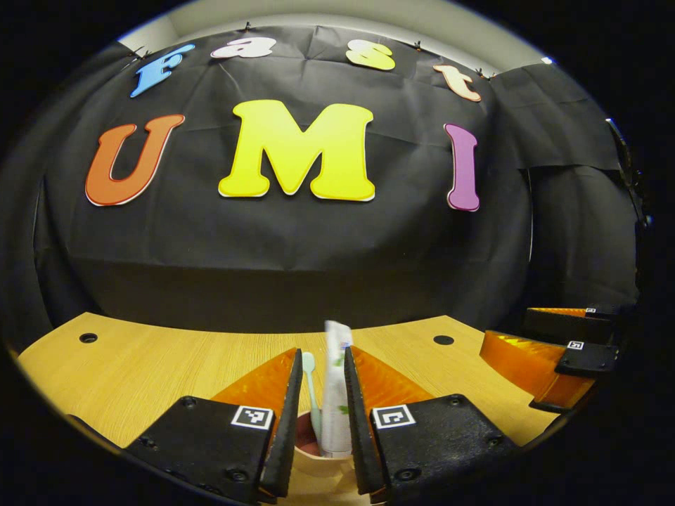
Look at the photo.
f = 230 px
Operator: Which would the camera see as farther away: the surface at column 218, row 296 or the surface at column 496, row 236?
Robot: surface at column 496, row 236
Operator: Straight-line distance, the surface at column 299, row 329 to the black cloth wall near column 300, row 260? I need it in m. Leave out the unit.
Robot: 0.175
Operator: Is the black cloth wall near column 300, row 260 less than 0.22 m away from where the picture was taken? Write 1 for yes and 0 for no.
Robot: 0
